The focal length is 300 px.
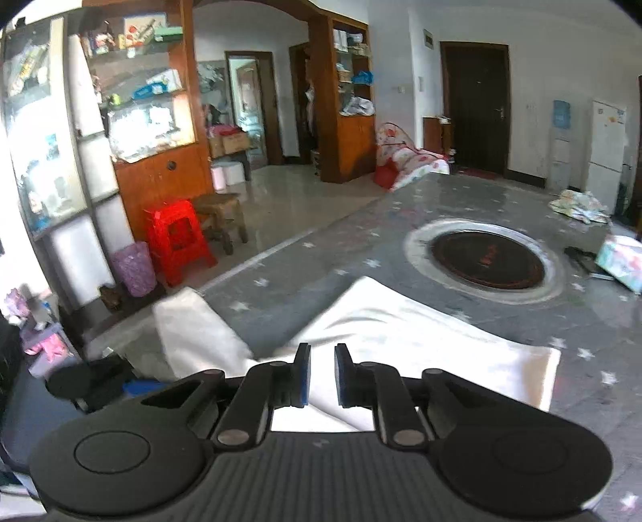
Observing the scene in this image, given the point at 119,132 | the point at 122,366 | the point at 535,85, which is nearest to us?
the point at 122,366

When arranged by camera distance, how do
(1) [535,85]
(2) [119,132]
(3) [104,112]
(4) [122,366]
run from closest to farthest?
(4) [122,366]
(3) [104,112]
(2) [119,132]
(1) [535,85]

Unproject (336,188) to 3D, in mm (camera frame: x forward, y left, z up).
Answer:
(3290, -180, 1017)

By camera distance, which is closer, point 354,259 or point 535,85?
point 354,259

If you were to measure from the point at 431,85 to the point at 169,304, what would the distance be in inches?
170.17

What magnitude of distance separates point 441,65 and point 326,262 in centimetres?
451.5

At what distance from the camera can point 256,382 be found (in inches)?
3.26

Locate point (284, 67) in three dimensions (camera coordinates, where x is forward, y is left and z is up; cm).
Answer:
(387.9, 58.0, 335.6)

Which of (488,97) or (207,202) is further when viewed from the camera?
(488,97)

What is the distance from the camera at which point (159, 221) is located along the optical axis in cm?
157.9

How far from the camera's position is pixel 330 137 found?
321.0 centimetres

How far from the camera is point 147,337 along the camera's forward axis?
365mm

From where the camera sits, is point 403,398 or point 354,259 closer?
point 403,398

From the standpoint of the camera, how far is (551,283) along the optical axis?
0.39m

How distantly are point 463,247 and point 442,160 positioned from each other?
103.59 inches

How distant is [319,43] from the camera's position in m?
2.59

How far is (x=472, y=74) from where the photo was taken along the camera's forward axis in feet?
10.23

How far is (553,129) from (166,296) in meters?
4.65

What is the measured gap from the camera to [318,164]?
11.744 ft

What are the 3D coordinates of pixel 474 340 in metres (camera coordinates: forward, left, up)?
(0.307, -0.177, -0.072)

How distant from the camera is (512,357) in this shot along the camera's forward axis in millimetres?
275

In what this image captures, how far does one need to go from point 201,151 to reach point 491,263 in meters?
2.11

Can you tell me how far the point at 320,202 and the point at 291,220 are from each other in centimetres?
50.6
